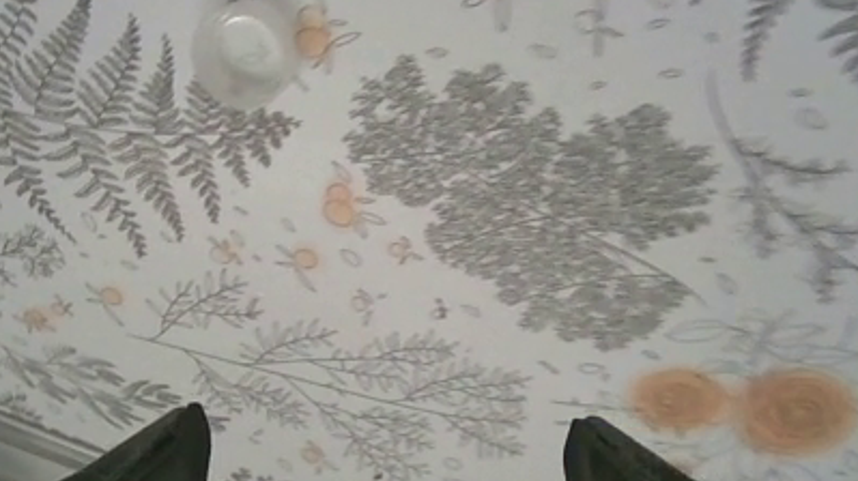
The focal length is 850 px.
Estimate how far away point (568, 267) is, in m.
0.29
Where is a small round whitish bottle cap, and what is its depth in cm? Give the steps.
Location: (246, 46)
Edges: (210, 18), (282, 89)
Size in pixels = √((282 − 210)² + (89 − 18)²) = 101 px
Physical size ≈ 3.2 cm
Distance from the camera = focal length × physical size ÷ size in pixels = 850 × 3.2 ÷ 101 = 26.9 cm
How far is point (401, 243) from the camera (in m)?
0.30
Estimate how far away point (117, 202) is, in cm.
32.1
